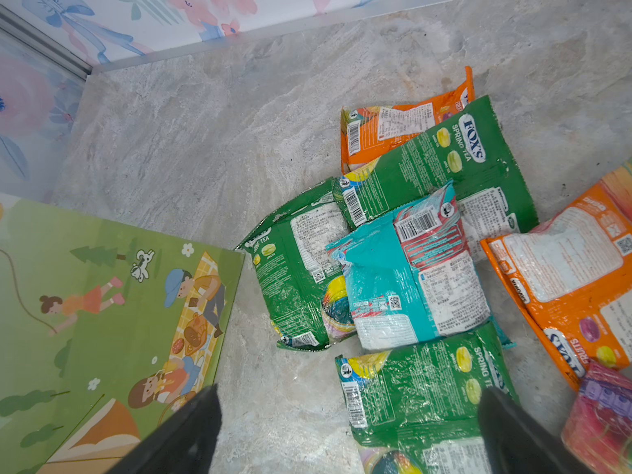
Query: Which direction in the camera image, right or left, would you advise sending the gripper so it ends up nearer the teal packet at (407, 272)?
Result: right
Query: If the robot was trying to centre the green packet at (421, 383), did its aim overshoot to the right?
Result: no
